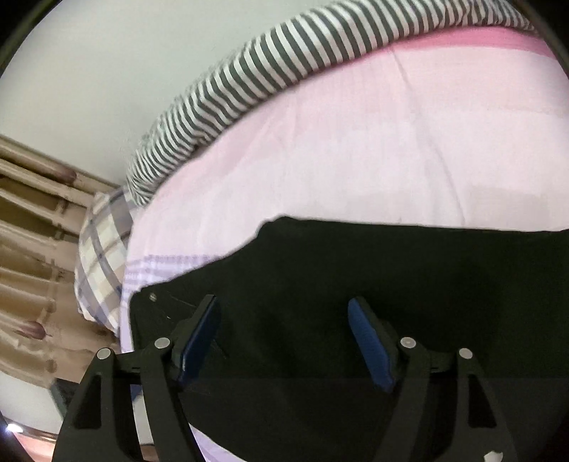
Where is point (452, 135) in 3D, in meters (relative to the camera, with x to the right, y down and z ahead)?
(0.135, -0.084, 0.120)

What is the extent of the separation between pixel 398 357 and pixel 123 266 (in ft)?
2.301

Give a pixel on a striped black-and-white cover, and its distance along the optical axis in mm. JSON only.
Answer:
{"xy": [249, 81], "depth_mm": 239}

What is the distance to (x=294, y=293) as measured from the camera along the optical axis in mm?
145

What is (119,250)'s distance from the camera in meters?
0.543

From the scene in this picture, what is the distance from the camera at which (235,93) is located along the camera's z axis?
0.838 feet

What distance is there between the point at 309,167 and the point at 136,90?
1.774 feet

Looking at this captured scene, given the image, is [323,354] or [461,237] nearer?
[461,237]

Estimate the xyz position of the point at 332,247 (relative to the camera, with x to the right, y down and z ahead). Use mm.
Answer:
(33, 4, 143)

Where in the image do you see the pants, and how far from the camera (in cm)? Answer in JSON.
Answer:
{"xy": [391, 284], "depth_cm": 11.3}

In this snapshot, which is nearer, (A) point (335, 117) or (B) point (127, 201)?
(A) point (335, 117)

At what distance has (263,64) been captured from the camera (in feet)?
0.704

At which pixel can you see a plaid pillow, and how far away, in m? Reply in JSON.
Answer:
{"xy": [101, 256], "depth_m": 0.527}

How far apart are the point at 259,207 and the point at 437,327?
7.66 inches

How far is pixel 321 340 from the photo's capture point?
129 millimetres

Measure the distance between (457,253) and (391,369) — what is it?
82mm

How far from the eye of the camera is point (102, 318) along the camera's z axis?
1.620 feet

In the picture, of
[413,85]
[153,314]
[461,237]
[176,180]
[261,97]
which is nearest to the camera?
[461,237]

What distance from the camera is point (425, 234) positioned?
0.369 ft

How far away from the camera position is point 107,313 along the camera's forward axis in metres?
0.488

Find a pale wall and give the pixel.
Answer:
(89, 71)
